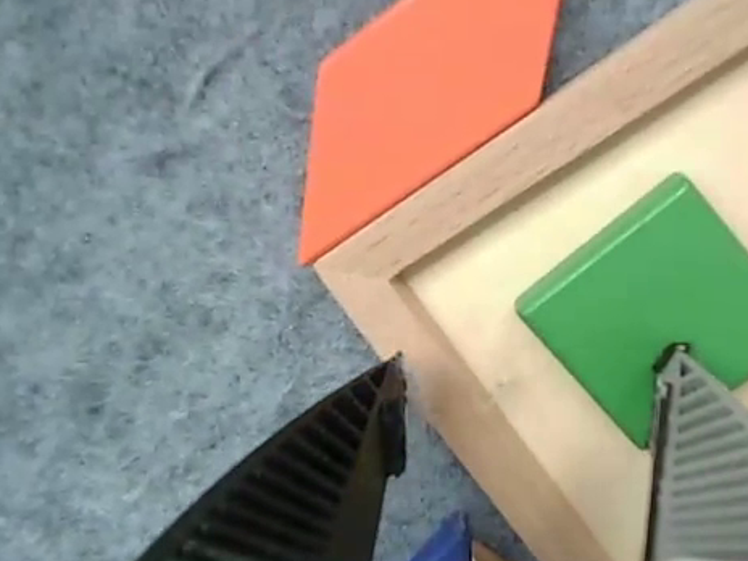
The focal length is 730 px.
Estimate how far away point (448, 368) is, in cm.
12.8
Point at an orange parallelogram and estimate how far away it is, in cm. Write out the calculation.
Position in the image: (429, 62)
Endpoints: (390, 7), (491, 139)
Size in the image = √((491 − 390)² + (139 − 7)²) = 166 px
Physical size ≈ 2.5 cm
Distance = focal length × physical size / size in the image = 730 × 2.5 / 166 = 11.0 cm
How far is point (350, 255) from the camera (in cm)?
12.3
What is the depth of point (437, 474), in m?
0.144
